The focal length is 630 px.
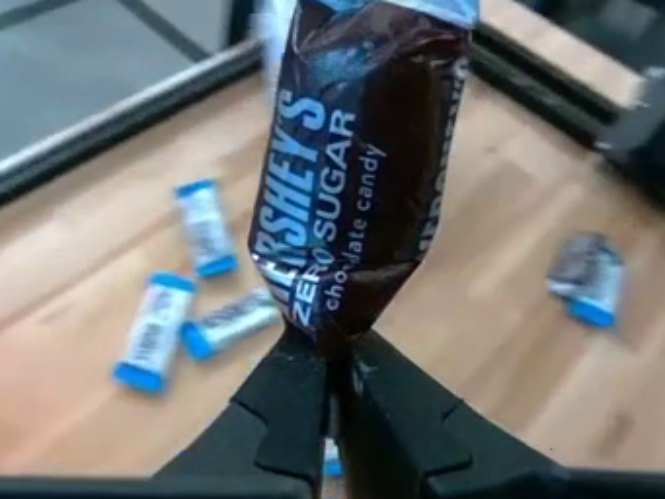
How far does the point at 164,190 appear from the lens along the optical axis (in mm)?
536

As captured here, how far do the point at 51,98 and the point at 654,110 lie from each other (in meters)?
1.58

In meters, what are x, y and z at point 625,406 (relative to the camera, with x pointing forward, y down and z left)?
(0.515, 0.123, -0.227)

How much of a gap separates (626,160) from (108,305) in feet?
1.74

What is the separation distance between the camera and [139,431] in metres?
0.41

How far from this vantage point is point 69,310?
0.45m

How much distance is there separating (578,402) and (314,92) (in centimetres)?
48.2

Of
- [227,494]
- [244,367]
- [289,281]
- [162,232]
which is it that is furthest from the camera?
[162,232]

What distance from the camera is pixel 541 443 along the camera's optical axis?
1.565 ft

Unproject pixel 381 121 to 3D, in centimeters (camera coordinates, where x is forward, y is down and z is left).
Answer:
(8.8, -1.8, -0.7)

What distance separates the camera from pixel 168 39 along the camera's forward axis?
200.6 cm

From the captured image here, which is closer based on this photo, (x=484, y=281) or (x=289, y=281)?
(x=289, y=281)

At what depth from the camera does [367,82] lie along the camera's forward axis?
0.284ft

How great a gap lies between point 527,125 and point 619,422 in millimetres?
333

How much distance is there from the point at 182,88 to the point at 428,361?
343mm

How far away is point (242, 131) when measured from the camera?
59.8cm

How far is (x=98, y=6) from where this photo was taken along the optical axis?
2029 mm

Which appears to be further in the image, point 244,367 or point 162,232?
point 162,232

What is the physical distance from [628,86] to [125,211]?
0.62 meters

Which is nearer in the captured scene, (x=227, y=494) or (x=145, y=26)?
(x=227, y=494)

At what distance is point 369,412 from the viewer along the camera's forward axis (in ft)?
0.25

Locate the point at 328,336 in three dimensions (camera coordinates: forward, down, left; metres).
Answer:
(0.096, 0.013, 0.001)

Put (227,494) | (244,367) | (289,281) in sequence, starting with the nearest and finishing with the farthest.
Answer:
(227,494)
(289,281)
(244,367)
